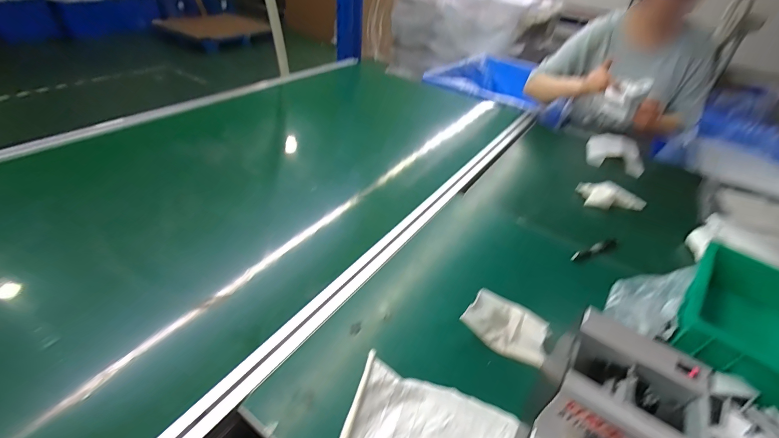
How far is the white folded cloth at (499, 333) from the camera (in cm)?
54.0
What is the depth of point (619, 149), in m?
0.987
